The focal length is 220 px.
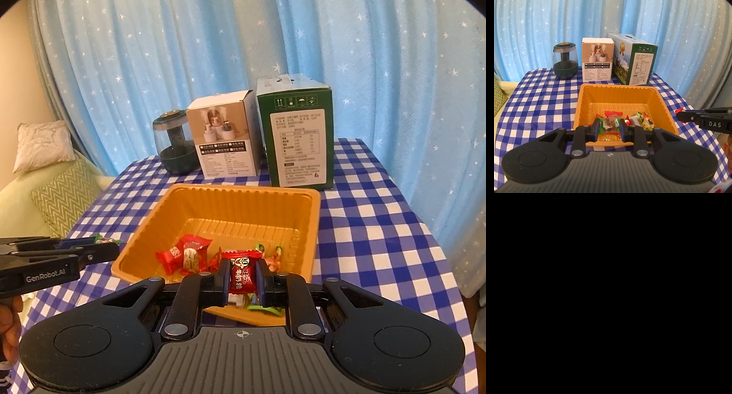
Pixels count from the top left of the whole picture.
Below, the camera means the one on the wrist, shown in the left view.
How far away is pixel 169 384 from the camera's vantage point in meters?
0.04

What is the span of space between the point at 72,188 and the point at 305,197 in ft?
4.08

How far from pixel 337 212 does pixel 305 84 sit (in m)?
0.24

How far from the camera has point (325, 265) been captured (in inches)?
12.15

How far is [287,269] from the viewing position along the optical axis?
31.5 centimetres

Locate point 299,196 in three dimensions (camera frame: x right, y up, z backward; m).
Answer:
(0.087, 0.020, -0.339)

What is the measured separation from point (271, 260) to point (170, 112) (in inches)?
18.04

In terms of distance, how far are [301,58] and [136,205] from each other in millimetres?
645

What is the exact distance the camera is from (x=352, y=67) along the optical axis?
1.562 feet

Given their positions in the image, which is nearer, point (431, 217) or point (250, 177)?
point (250, 177)

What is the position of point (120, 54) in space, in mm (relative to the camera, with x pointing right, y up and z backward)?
(-528, 674, -699)

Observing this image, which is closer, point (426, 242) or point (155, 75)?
point (426, 242)

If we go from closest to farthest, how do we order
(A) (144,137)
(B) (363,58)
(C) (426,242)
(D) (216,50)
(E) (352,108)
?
1. (C) (426,242)
2. (B) (363,58)
3. (E) (352,108)
4. (D) (216,50)
5. (A) (144,137)

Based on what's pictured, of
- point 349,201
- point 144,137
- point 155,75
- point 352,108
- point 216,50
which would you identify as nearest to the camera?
point 349,201

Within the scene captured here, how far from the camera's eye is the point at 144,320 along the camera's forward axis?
6.3 cm

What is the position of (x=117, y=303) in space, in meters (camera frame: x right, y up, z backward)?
(-0.046, -0.035, -0.069)

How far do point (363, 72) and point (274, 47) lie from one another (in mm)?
253

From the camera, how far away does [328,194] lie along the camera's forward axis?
1.391ft

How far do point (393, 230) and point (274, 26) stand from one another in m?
0.56

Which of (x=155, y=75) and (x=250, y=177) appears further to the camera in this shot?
(x=155, y=75)

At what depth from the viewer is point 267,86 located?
394mm

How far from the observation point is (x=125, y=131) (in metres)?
1.02

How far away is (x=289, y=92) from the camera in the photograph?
0.33 meters
